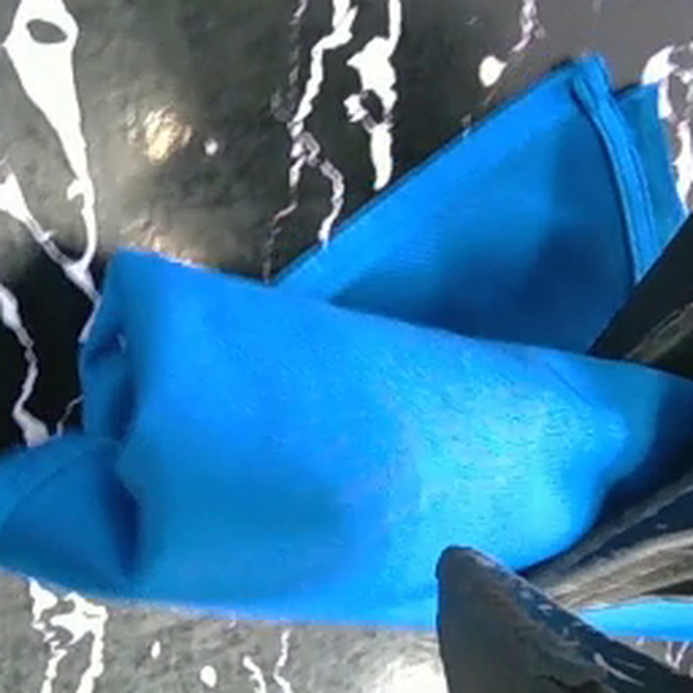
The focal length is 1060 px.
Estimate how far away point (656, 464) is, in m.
0.189
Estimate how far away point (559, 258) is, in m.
0.226
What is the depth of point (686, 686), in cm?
9.7
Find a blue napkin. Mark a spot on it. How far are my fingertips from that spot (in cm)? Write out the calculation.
Where the fingertips would meet: at (215, 572), depth ≈ 14.9 cm
Blue napkin: at (288, 445), depth ≈ 15.2 cm
Forward = object depth − fingertip depth = 15.2 − 14.9 = 0.3 cm
Right of the fingertips ≈ 1.0 cm
Down from the fingertips ≈ -1.8 cm
Total distance = √(forward² + right² + down²) = √(0.3² + 1.0² + (-1.8)²) = 2.1 cm
